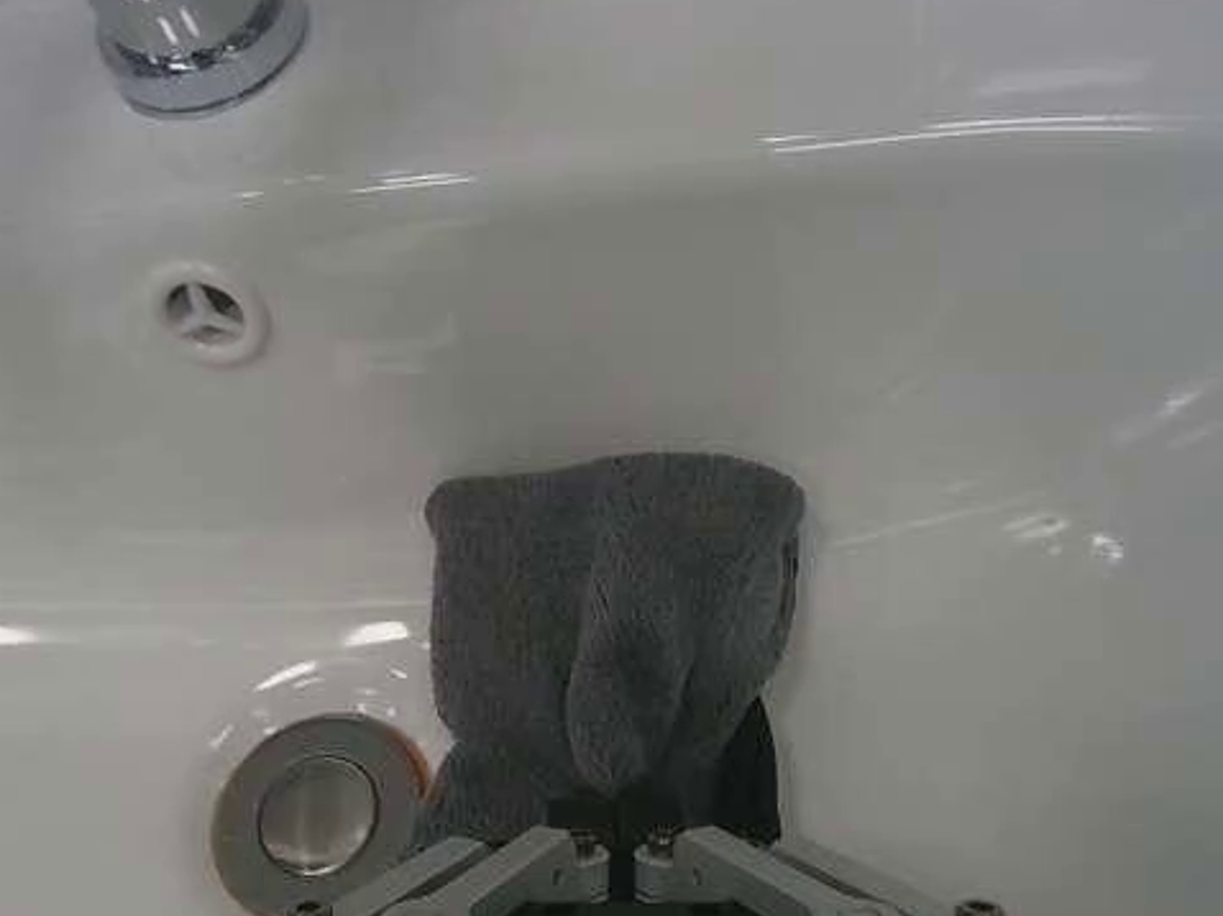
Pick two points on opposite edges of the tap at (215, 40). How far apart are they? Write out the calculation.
Actual size ≈ 4.4 cm
Edges: (98, 40), (303, 40)
Apparent size = 303 − 98 = 205 px
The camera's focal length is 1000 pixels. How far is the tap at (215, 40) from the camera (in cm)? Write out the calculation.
Distance = focal length × actual size / apparent size = 1000 × 4.4 / 205 = 21.5 cm
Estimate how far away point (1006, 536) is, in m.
0.24
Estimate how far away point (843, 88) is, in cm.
19.5
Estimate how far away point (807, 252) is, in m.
0.20
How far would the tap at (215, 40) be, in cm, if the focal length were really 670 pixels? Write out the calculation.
Distance = focal length × actual size / apparent size = 670 × 4.4 / 205 = 14.4 cm
